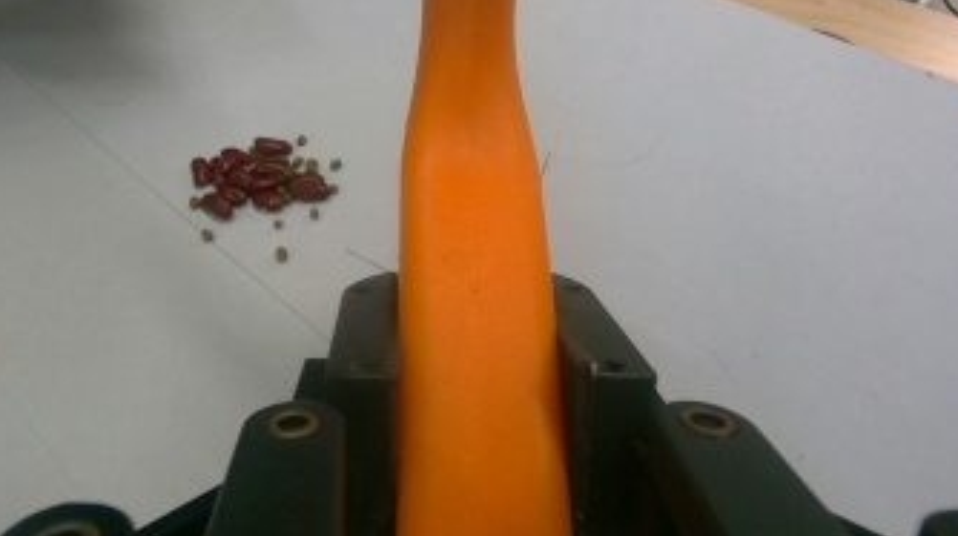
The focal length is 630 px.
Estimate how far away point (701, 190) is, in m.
0.263
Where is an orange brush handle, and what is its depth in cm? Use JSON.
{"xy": [486, 525], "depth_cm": 7.5}
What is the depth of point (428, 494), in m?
0.077
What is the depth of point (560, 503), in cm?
7.7
